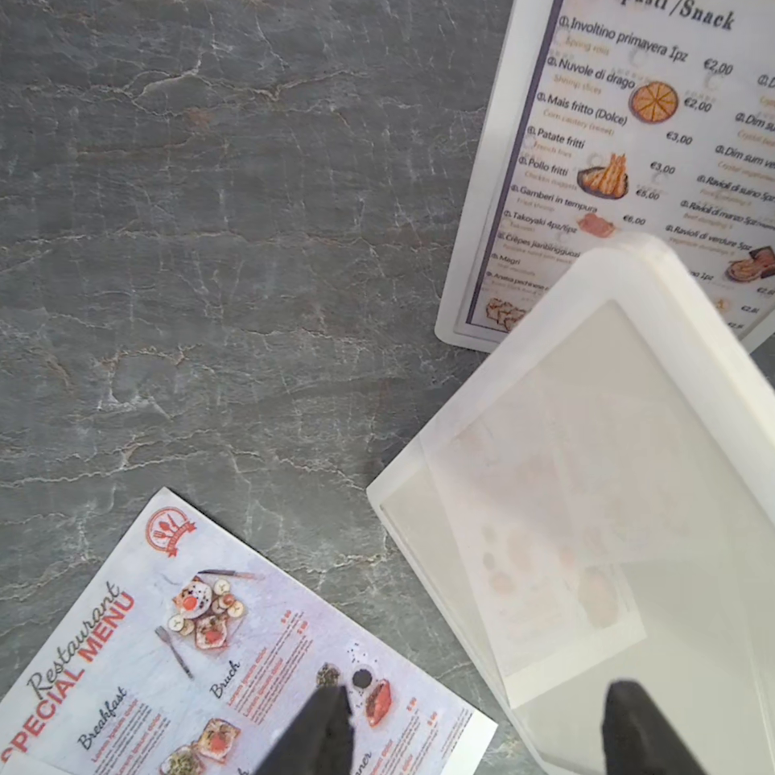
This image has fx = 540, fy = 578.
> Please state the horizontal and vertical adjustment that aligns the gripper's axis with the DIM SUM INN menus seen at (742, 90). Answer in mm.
right by 93 millimetres, then up by 96 millimetres
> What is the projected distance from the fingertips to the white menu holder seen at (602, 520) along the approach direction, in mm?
58 millimetres
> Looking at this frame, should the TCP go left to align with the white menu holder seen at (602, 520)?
no
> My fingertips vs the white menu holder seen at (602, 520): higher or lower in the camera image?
lower
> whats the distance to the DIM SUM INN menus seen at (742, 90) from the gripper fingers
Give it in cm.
19.9 centimetres
